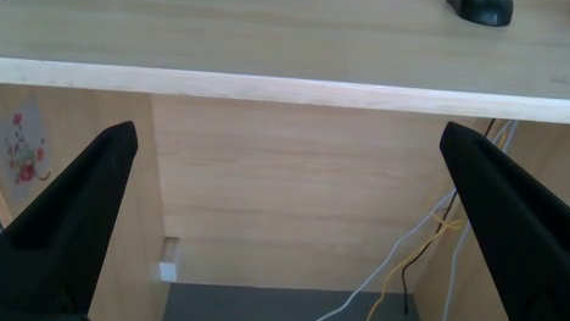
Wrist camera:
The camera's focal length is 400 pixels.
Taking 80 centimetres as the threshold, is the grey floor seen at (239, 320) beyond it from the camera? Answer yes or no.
yes
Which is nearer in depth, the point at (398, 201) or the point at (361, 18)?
It's the point at (361, 18).
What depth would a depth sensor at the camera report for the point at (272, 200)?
It's roughly 93.5 centimetres from the lens.
